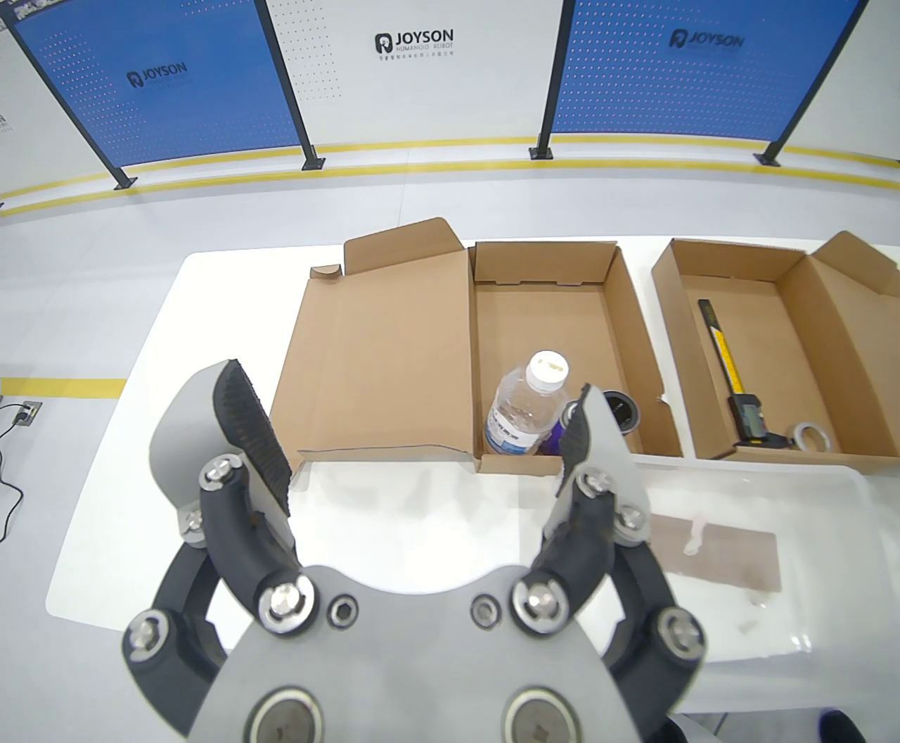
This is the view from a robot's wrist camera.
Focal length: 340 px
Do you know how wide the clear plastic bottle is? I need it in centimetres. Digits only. 6.0
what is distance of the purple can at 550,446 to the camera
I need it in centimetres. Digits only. 37.4
